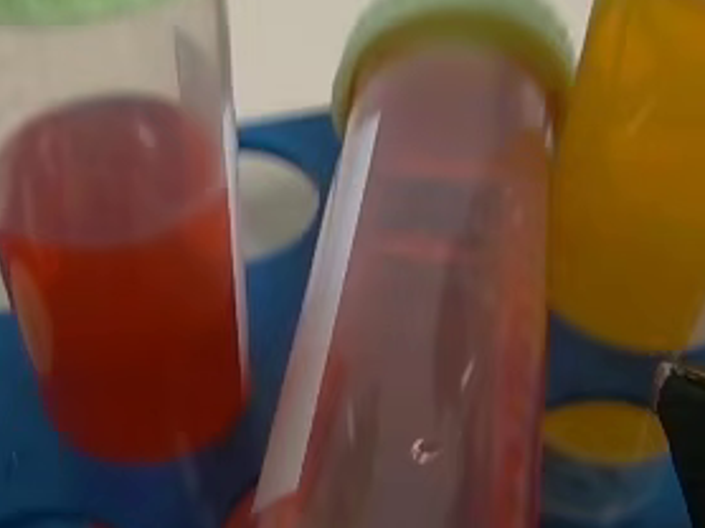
How much farther off is the spot at pixel (569, 59) than the spot at pixel (336, 503), in centimeters?
Answer: 5.6 centimeters.
Which of the spot at pixel (417, 481) and the spot at pixel (500, 209) is the camera farther from?
Answer: The spot at pixel (500, 209).
How far does the spot at pixel (74, 260) lie from the point of view of this shot, in centimeters?
Answer: 11.2 centimeters.
What's the distance to the spot at pixel (412, 272) from the camera position, in centimeters?
Answer: 11.5 centimeters.
Camera distance of the spot at pixel (457, 305), in centimeters?
Answer: 11.3 centimeters.
